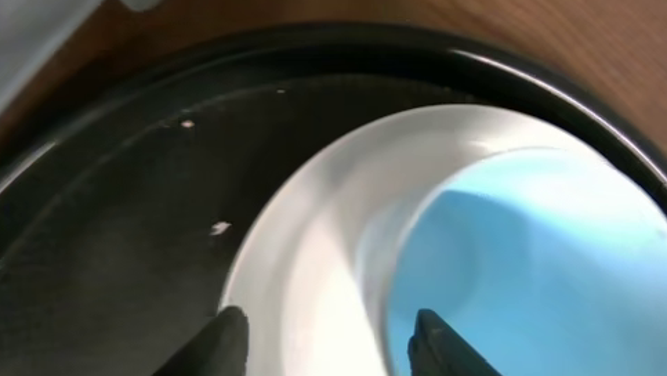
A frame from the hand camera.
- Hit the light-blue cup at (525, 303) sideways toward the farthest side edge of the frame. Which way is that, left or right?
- Left
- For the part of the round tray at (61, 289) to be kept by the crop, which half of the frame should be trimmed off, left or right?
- Right
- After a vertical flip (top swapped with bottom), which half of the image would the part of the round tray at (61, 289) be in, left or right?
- Left
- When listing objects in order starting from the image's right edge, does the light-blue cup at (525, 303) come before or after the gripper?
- Before
